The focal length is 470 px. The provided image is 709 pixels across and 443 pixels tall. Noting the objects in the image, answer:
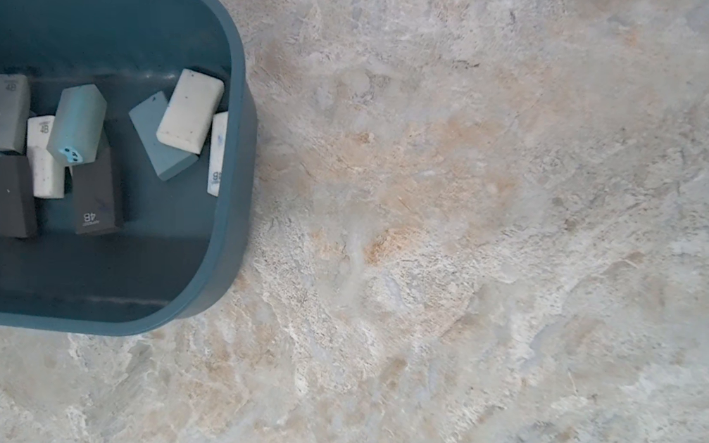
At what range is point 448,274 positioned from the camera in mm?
257

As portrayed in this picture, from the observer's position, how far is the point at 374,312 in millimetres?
257

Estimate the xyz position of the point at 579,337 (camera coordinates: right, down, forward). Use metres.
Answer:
(0.114, 0.057, 0.244)

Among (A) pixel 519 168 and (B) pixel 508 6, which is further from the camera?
(B) pixel 508 6

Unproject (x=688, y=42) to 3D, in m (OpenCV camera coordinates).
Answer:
(0.179, -0.088, 0.273)

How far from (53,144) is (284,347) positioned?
164mm

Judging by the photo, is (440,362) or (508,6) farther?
(508,6)

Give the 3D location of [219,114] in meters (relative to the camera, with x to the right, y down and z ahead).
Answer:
(-0.079, -0.056, 0.277)

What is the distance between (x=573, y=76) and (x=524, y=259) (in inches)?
3.90

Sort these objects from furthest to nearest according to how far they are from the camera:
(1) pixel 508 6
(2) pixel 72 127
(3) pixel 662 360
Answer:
(1) pixel 508 6 > (2) pixel 72 127 > (3) pixel 662 360

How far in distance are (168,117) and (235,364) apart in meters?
0.14

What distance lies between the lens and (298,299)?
263 millimetres

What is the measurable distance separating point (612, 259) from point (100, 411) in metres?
0.29

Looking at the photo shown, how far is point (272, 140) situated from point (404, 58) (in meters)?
0.09

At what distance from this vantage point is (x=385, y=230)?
0.874ft

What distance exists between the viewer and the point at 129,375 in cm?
26.3

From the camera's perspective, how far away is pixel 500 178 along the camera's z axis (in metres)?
0.27

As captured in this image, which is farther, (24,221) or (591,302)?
(24,221)

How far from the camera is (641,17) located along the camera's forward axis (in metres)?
0.28

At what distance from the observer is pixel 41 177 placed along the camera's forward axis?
0.906 feet

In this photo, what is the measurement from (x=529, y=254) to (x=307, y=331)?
0.413ft

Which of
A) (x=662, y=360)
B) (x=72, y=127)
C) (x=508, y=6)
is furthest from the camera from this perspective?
(x=508, y=6)

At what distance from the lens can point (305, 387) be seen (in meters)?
0.25
